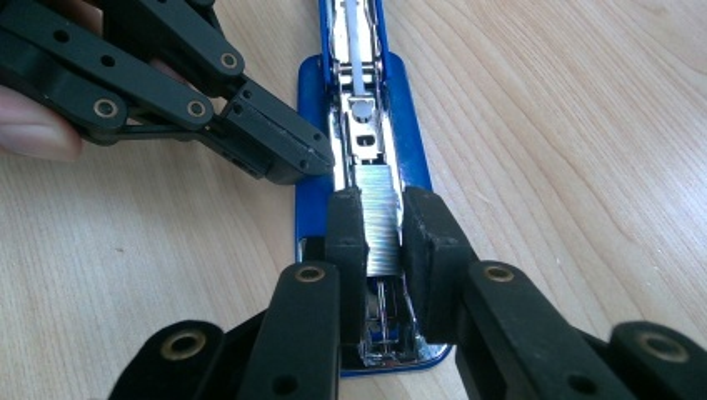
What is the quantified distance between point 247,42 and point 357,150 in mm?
103

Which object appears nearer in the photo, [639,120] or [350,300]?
[350,300]

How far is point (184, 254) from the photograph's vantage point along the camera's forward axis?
14.6 cm

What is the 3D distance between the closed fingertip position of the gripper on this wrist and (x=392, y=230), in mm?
16

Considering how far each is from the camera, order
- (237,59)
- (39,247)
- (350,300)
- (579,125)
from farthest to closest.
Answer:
(579,125) → (39,247) → (237,59) → (350,300)

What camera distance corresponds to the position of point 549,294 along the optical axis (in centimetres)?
14.5

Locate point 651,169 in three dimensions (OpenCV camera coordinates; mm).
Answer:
(135, -14, 163)

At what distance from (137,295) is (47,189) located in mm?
63

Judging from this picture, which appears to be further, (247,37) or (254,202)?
(247,37)

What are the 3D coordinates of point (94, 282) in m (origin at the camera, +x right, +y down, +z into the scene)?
(-0.102, 0.033, 0.142)

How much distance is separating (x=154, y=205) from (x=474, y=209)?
0.135 meters

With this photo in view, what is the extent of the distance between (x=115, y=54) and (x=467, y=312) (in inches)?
4.13

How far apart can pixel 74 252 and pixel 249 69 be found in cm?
10.8

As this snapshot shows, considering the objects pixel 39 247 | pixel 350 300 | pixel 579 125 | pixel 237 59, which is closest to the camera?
pixel 350 300

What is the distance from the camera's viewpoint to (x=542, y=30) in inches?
7.28

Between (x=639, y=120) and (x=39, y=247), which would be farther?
(x=639, y=120)

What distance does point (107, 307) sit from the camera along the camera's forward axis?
13.9cm

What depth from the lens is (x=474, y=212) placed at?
15.4 centimetres

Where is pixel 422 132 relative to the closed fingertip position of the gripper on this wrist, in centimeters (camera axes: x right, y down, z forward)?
(2.3, -3.7, 5.3)

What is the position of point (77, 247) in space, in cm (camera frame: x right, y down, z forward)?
(-11.1, 1.9, 14.5)

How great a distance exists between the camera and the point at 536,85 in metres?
0.175

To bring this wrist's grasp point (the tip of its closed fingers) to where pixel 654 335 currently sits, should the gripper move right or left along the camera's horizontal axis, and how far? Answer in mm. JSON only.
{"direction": "right", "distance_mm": 37}

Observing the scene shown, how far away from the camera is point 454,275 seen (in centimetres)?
7.3

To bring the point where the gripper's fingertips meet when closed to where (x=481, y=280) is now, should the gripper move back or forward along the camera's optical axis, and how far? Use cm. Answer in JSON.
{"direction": "back", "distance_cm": 4.6}

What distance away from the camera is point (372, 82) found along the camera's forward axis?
0.136 m

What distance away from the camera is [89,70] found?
8.9 centimetres

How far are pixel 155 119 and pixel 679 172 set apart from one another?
213 millimetres
